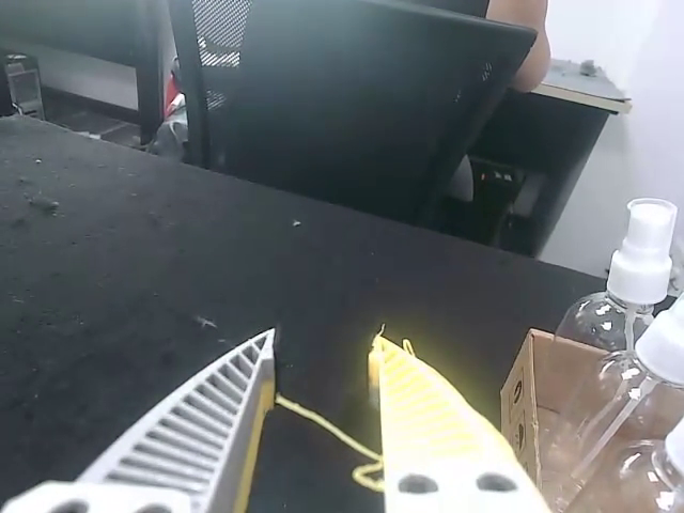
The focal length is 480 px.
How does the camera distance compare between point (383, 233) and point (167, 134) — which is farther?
point (167, 134)

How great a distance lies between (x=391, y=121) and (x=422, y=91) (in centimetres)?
6.1

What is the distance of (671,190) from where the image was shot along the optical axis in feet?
4.741

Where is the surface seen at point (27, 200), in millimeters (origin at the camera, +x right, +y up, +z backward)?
(-256, 42, -414)

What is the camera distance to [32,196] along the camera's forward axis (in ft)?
1.378

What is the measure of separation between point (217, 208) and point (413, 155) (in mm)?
409

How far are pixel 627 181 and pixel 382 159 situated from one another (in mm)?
1192

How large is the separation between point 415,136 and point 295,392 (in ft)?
1.805

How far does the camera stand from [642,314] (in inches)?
8.78

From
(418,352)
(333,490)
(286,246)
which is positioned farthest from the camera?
(286,246)

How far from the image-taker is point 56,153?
492mm

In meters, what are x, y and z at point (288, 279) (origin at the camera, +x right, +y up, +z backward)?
(-0.032, -0.023, -0.376)

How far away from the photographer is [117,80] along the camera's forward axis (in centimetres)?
182.2

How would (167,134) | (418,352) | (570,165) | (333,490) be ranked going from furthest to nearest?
(570,165) → (167,134) → (418,352) → (333,490)

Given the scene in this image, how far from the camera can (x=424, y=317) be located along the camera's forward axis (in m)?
0.361

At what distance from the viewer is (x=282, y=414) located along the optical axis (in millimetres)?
270

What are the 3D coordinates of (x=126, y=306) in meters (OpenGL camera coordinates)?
(-0.135, -0.037, -0.325)

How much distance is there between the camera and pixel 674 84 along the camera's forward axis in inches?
57.13

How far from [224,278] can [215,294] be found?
0.021 metres

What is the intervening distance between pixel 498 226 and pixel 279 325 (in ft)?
4.707

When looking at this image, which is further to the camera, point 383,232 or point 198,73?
point 198,73

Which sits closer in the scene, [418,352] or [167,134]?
[418,352]

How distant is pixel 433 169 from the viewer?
0.771 meters
